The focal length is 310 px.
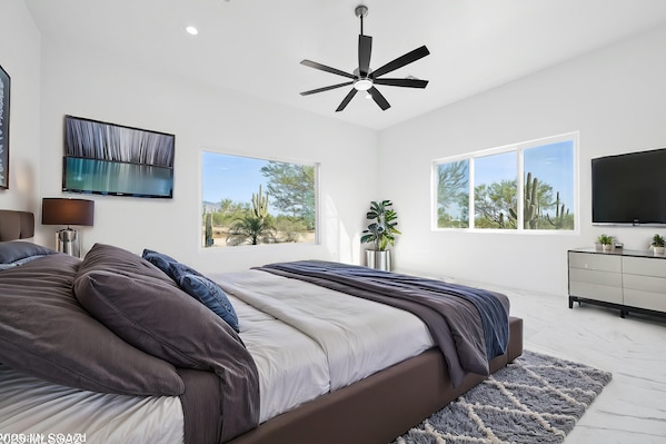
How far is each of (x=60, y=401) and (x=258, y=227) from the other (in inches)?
163

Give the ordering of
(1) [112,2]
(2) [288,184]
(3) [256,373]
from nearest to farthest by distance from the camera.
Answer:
1. (3) [256,373]
2. (1) [112,2]
3. (2) [288,184]

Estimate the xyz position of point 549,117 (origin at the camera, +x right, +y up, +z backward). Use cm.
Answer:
(287, 138, -402)

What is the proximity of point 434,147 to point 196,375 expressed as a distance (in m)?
5.28

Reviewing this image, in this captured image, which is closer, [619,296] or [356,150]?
[619,296]

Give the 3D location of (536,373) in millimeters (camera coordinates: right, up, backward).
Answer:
(1370, -1016, -2043)

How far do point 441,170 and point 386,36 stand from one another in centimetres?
289

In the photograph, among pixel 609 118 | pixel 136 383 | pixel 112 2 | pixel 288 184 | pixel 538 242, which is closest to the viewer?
pixel 136 383

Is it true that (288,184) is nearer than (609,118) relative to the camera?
No

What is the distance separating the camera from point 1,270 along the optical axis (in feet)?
4.03

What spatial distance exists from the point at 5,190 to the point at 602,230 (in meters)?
5.81

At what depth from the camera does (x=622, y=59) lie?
135 inches

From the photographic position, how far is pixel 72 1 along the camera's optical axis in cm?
281

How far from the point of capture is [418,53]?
259 cm

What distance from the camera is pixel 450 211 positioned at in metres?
5.39

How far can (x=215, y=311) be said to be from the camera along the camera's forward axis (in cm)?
141

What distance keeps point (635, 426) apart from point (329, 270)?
2.06 m

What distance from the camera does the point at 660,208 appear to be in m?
3.13

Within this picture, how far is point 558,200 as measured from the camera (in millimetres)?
4064

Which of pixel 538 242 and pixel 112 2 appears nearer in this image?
pixel 112 2

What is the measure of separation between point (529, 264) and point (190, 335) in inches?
178

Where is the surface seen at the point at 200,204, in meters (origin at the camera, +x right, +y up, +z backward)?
(-1.82, 0.24, -4.33)

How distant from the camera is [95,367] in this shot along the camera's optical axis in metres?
0.85
